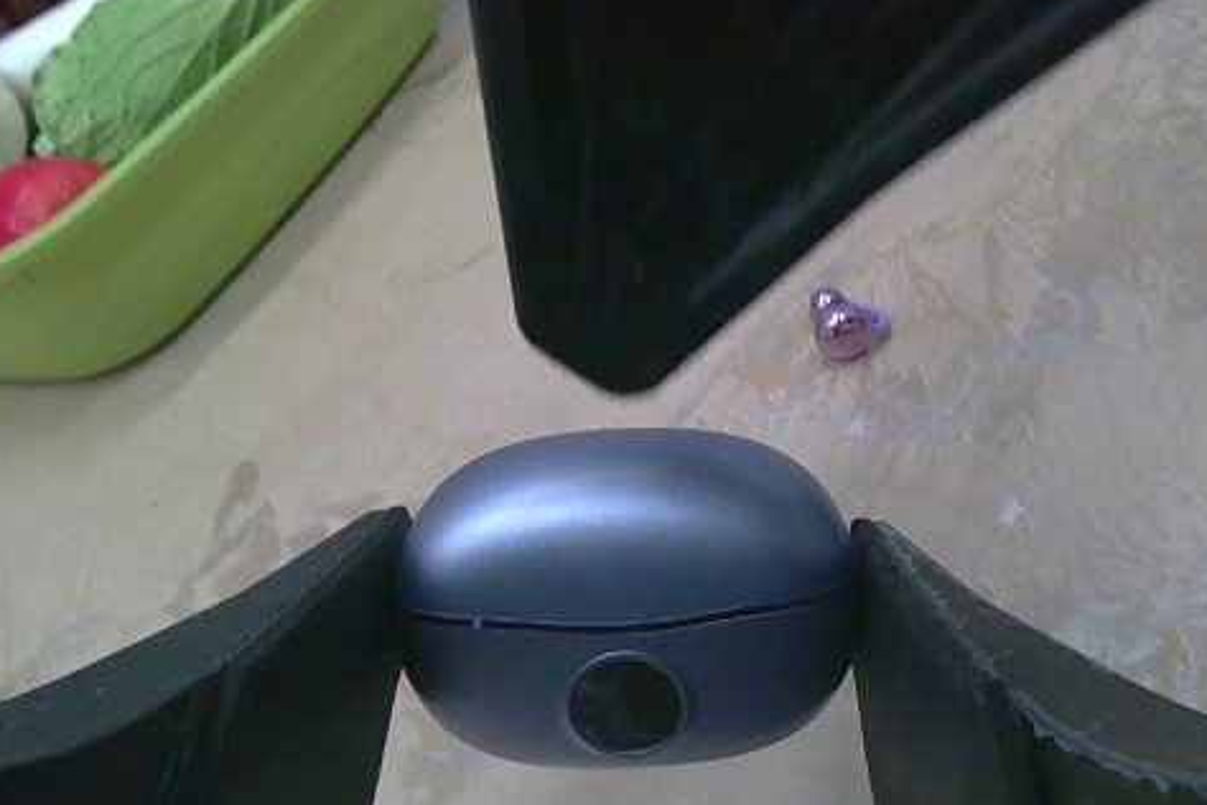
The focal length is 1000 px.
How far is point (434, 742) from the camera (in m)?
0.274
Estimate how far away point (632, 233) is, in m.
0.073
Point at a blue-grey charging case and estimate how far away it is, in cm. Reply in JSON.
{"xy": [625, 599], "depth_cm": 12.3}
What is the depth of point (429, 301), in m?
0.408
